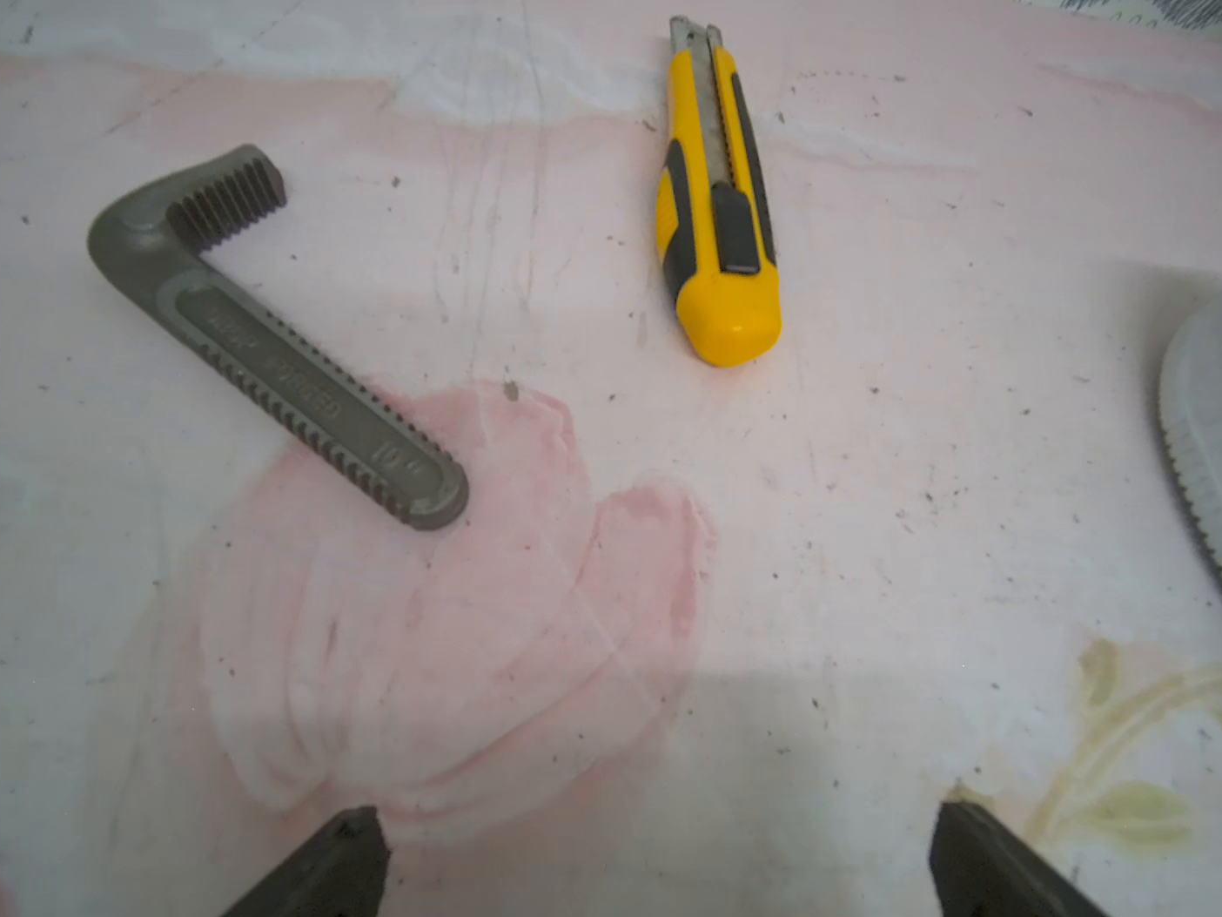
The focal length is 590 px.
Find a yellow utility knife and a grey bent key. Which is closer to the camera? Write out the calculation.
Yellow utility knife: pixel (712, 201), depth ≈ 17.7 cm
Grey bent key: pixel (184, 212), depth ≈ 15.4 cm
Compare the depths: 15.4 < 17.7
Closer to the camera: grey bent key
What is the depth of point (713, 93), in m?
0.207
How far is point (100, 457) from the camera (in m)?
0.134
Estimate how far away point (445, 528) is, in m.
0.139
